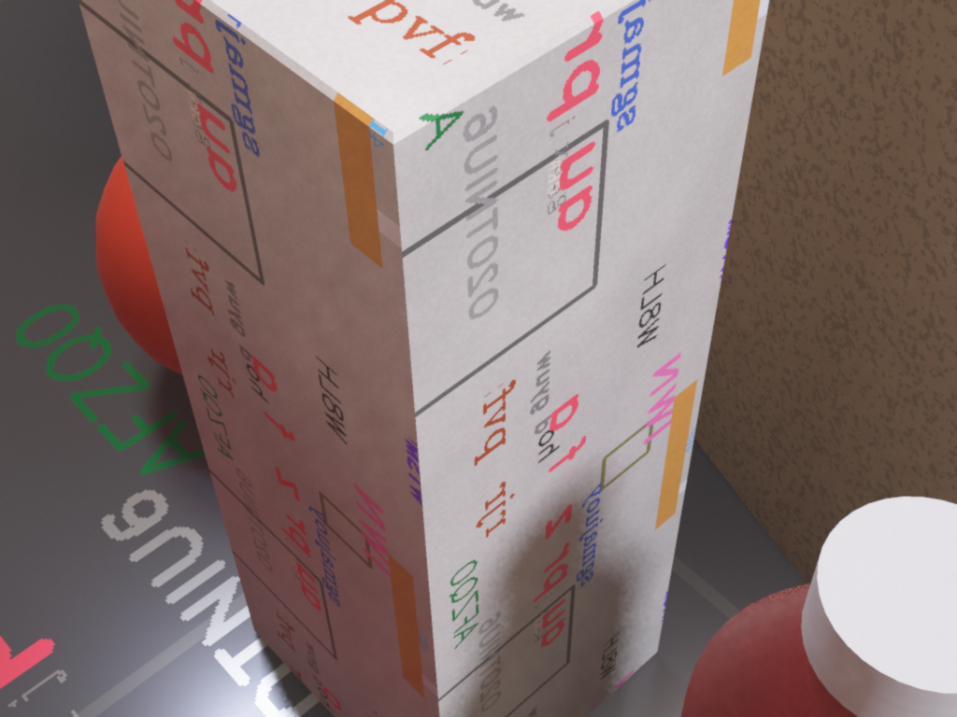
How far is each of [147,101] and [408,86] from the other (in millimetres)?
61

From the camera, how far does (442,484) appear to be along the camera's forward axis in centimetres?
20.9

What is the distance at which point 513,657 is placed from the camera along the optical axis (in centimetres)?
27.2

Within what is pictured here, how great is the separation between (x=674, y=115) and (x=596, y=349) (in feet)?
0.139

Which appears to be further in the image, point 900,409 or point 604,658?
point 604,658

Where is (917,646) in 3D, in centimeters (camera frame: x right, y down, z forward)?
(5.6, 3.7, 17.6)

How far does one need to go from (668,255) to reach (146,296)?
0.175 m

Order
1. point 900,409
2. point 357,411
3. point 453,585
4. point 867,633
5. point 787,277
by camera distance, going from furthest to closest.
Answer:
1. point 787,277
2. point 900,409
3. point 453,585
4. point 357,411
5. point 867,633

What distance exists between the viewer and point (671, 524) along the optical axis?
29.3 centimetres

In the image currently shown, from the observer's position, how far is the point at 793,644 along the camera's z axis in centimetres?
19.9

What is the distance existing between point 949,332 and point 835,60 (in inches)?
2.20

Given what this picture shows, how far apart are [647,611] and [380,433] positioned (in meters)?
0.131

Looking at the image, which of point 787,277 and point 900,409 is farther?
point 787,277

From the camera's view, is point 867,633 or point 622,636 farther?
point 622,636

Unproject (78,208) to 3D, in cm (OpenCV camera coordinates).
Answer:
(-13.1, -4.9, 44.8)

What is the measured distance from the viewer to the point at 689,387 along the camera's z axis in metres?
0.256

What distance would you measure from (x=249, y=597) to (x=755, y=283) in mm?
141

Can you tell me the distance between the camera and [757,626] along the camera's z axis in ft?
0.700

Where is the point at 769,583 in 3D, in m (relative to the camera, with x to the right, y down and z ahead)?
(0.075, 0.058, 0.352)

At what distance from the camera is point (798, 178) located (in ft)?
0.938

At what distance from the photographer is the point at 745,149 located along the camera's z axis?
301 mm

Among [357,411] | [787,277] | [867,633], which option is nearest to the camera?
[867,633]

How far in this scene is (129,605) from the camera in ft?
1.151
